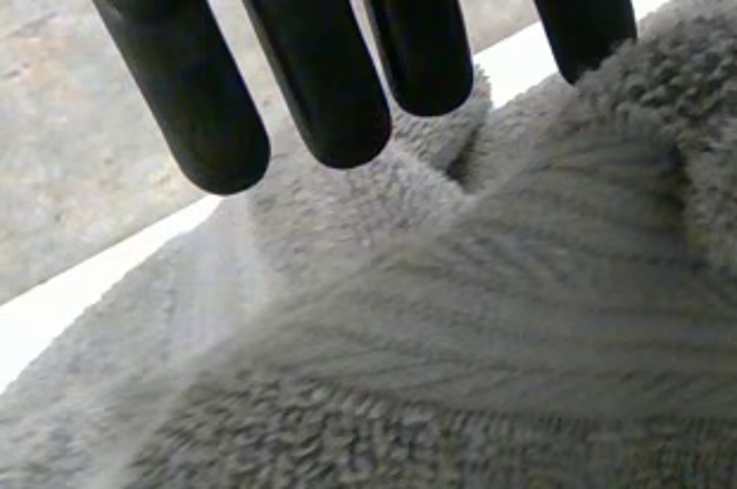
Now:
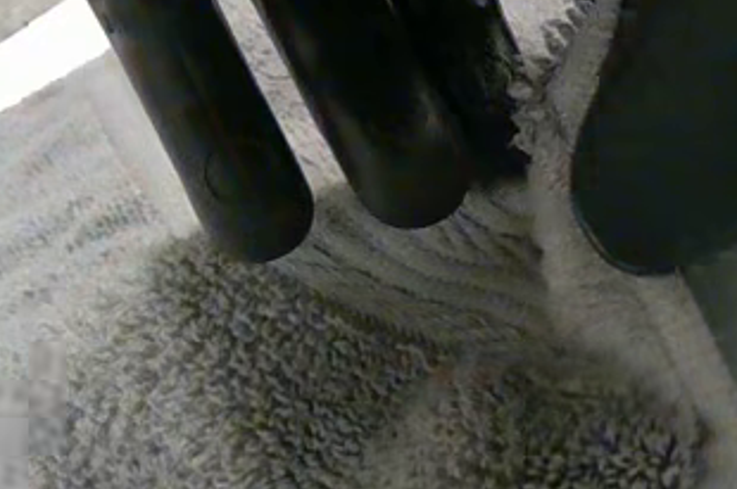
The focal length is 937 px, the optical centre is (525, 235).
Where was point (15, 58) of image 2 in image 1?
[20, 319]
